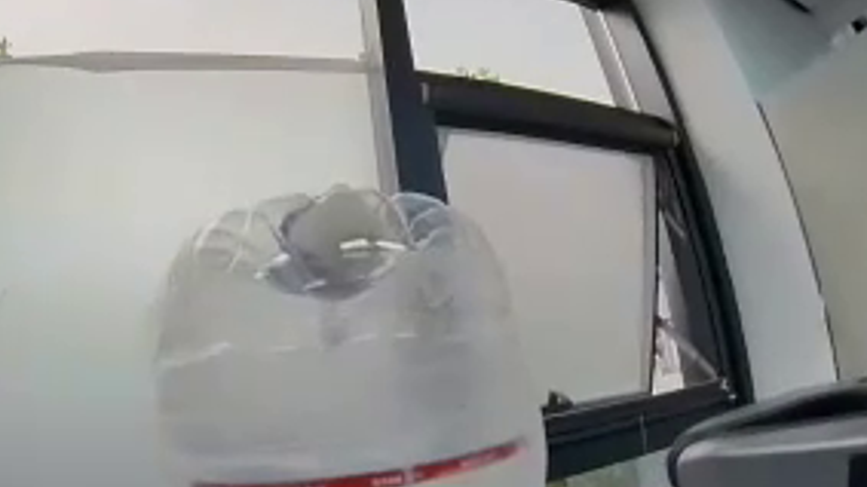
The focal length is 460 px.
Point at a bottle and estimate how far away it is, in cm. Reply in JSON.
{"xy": [335, 393], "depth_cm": 21.4}
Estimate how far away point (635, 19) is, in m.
1.410
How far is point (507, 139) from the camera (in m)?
1.178
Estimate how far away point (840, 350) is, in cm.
91.7
